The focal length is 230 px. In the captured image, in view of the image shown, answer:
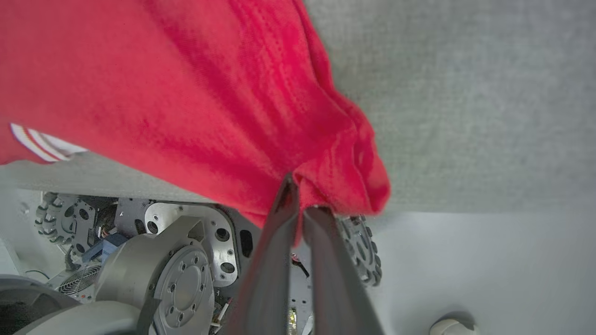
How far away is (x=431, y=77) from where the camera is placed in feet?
0.266

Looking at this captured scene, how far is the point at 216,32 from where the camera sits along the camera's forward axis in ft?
0.285

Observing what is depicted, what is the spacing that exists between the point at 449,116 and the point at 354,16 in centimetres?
5.2

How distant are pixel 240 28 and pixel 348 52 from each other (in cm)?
4.1

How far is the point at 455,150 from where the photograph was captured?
91mm

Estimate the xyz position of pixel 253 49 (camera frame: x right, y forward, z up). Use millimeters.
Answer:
(-16, 87, 44)

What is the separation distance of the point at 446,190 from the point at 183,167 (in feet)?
0.420

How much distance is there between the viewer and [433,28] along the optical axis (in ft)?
0.247

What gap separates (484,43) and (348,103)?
0.050 meters

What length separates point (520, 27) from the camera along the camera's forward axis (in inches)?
2.74

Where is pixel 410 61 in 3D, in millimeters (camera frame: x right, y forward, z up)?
(41, 81, 37)

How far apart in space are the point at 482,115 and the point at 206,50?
0.111 metres

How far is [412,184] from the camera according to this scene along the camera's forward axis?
3.96 inches

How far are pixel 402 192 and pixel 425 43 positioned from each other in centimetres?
6.1

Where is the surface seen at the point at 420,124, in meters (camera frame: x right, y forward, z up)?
(0.049, 0.090, 0.016)

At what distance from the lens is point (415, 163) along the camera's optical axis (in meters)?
0.097

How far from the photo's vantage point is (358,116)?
0.294 feet

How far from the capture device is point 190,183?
123mm
